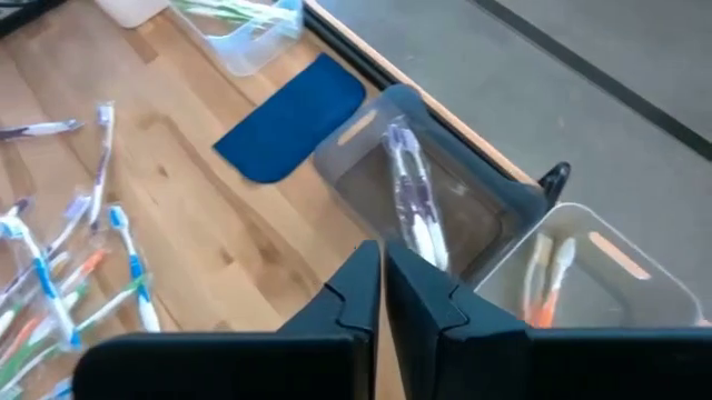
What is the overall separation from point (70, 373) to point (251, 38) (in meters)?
0.418

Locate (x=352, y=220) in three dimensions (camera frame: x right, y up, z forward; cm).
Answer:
(-0.2, -2.7, 41.2)

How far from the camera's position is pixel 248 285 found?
39.2cm

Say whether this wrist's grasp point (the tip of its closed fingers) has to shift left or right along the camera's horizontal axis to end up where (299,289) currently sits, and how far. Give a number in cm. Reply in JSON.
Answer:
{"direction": "left", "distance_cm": 6.8}

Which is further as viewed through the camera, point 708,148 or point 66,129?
point 708,148

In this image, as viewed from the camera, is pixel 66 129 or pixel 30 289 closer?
pixel 30 289

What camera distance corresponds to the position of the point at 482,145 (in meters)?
0.428

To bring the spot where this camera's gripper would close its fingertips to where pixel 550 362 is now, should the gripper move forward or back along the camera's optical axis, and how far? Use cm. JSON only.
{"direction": "back", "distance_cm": 7.3}

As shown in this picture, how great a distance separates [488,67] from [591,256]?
1346 mm

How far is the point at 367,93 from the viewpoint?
0.472m

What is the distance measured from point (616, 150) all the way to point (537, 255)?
129.0 cm

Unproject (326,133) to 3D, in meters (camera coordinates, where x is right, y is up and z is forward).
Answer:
(-0.034, 0.078, 0.452)

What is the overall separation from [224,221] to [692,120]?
175.1 cm

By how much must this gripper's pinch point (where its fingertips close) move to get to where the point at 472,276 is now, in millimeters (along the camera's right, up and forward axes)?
(107, -60, 251)

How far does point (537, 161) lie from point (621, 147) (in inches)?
12.72

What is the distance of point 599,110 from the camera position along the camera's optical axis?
140.4cm

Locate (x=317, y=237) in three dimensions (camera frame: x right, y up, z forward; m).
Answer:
(-0.040, -0.045, 0.407)

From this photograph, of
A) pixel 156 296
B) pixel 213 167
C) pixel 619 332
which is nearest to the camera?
pixel 619 332

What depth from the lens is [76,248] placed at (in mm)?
412

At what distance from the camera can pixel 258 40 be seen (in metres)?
0.458

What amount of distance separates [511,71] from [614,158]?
0.516 meters

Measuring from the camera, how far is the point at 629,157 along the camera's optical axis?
132.4 cm

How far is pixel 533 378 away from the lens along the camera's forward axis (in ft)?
0.126

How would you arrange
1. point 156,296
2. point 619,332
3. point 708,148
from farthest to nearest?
point 708,148
point 156,296
point 619,332

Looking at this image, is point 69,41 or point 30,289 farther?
point 69,41

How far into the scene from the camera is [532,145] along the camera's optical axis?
53.63 inches

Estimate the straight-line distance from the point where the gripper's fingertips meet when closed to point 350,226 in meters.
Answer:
0.302
